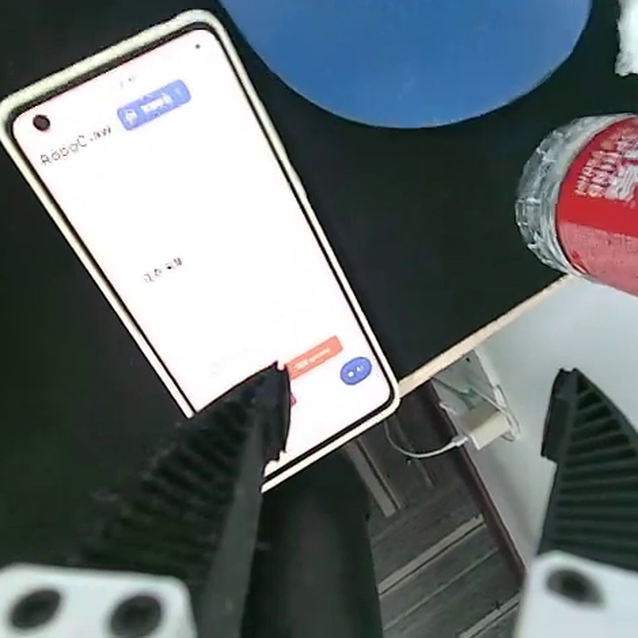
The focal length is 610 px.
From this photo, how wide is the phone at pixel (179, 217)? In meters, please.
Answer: 0.079
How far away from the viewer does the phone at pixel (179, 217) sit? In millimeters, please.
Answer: 211
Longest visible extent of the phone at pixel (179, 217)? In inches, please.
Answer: 6.5
